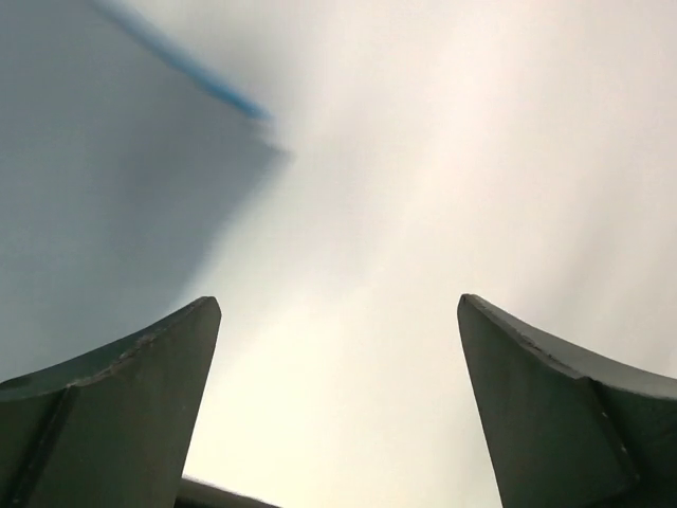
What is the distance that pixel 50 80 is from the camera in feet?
0.714

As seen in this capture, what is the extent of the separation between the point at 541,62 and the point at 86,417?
332 millimetres

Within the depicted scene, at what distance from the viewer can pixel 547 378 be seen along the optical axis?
8.6cm

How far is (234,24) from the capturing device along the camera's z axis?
0.238 metres

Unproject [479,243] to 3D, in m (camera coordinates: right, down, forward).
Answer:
(0.104, -0.005, 0.308)

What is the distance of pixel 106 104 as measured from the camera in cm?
22.6

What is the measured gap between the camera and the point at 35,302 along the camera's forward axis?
0.237m

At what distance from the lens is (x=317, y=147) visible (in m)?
0.268

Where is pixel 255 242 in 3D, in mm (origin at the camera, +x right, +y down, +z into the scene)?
(-55, -5, 271)

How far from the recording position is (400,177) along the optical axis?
0.932ft

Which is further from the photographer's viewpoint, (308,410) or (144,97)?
(308,410)

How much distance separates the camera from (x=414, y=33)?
0.885 feet

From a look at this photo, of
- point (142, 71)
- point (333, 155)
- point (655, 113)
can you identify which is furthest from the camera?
point (655, 113)

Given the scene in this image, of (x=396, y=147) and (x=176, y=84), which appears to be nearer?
(x=176, y=84)

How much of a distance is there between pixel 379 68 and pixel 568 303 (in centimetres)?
24.0

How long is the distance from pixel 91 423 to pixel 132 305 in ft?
0.642

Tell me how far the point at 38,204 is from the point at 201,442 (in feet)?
0.593

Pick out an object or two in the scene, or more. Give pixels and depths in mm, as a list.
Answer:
- grey t-shirt (95, 169): 231 mm
